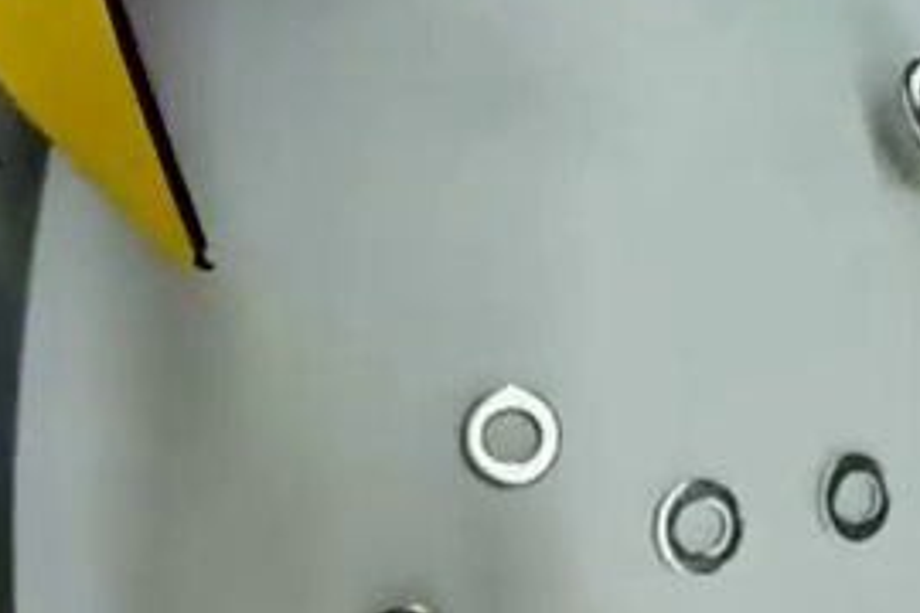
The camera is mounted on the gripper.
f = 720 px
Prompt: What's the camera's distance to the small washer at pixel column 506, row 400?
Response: 138 mm

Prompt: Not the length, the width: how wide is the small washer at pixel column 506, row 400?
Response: 19 mm

